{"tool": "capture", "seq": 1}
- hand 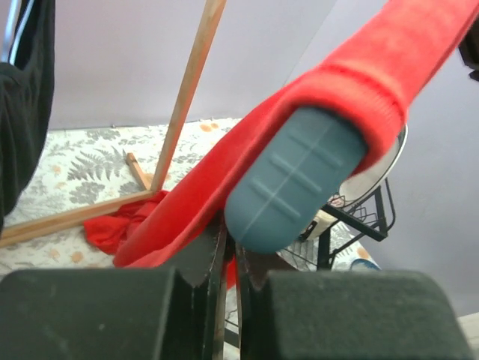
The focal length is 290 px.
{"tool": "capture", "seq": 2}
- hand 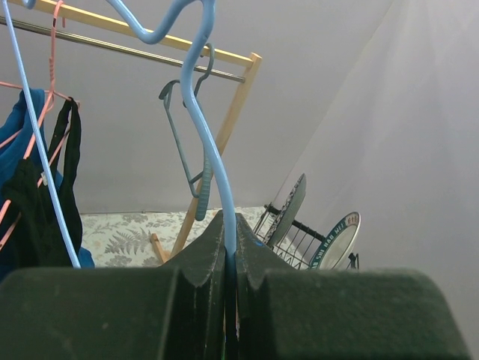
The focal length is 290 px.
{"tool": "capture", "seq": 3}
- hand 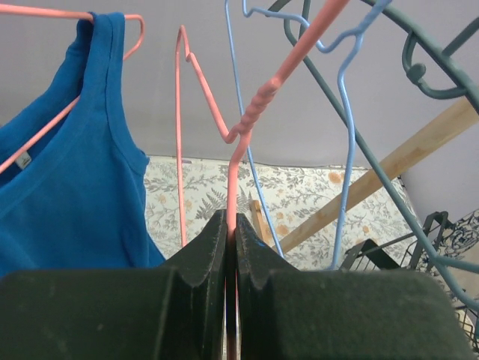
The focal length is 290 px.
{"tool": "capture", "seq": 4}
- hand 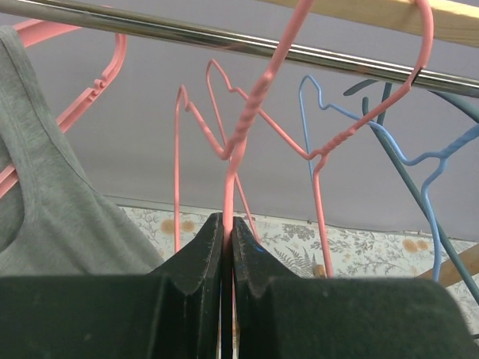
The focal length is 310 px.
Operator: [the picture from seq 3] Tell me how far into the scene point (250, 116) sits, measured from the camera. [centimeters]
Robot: About 10.0 cm
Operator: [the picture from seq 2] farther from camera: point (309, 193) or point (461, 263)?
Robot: Point (309, 193)
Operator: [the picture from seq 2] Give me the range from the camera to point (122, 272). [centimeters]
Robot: About 3.4 cm
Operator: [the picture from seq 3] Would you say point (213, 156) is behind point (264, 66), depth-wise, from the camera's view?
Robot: Yep
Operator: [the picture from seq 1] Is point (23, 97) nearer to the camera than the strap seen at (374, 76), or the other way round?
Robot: The strap seen at (374, 76)
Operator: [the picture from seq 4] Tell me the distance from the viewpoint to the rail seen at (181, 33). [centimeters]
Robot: About 14.2 cm
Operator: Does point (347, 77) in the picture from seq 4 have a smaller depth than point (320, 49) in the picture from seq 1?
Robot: Yep
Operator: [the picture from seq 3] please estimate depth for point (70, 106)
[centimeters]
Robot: About 24.4 cm
